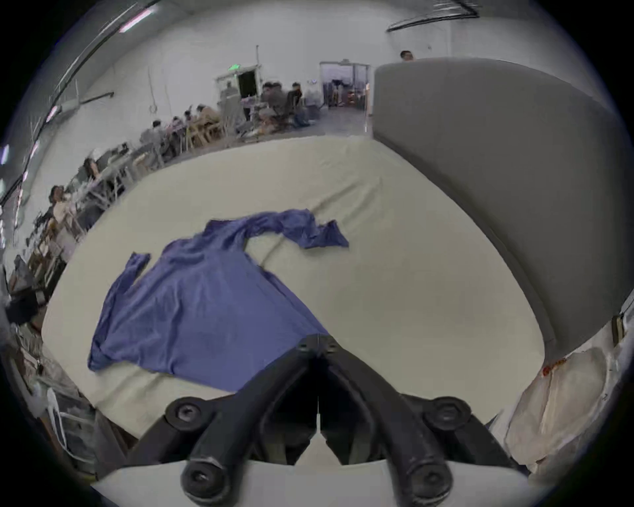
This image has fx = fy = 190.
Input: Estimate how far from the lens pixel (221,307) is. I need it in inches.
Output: about 11.5 inches
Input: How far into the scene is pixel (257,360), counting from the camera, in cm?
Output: about 23.5 centimeters
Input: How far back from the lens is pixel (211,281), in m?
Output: about 0.328 meters
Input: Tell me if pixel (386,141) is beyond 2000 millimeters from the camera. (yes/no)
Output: no
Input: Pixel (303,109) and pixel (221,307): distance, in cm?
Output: about 598.7 centimeters
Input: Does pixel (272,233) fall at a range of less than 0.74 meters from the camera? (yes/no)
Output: yes
